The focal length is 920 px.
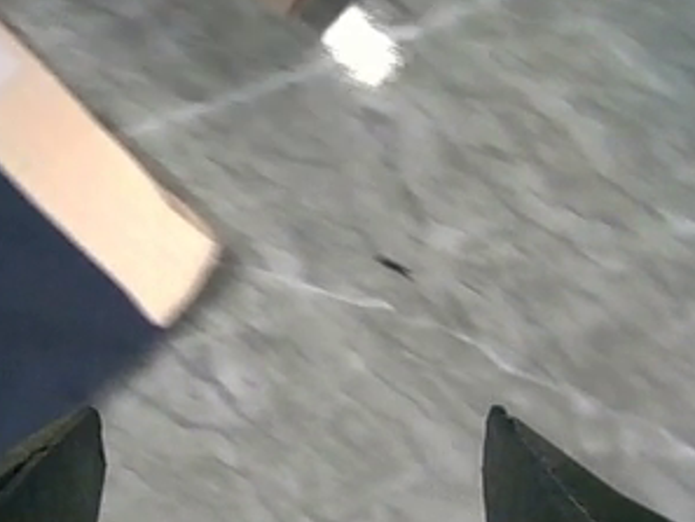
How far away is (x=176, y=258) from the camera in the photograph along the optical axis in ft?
0.995

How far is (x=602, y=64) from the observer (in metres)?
0.304

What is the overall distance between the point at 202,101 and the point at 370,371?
10.8 centimetres

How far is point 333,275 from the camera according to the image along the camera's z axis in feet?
1.025

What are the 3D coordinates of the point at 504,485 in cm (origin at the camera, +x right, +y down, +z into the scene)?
(2.2, 3.2, 12.9)

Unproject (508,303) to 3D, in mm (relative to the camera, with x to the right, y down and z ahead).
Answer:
(53, 14, 307)

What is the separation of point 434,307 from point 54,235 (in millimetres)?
131

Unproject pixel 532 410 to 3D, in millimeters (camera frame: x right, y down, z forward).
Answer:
(61, 50, 306)

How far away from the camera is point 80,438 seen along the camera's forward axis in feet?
0.441

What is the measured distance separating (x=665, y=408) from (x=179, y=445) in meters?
0.165

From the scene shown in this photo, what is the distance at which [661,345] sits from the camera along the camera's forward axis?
0.993 ft

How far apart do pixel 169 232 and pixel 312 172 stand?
0.052 m

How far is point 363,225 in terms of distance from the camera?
0.311 meters

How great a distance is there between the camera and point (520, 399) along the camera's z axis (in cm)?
30.7

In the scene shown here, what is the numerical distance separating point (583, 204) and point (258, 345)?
0.387 feet

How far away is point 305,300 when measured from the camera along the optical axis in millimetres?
313

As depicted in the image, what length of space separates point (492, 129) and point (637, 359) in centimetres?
8.9

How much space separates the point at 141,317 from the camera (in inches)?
12.13
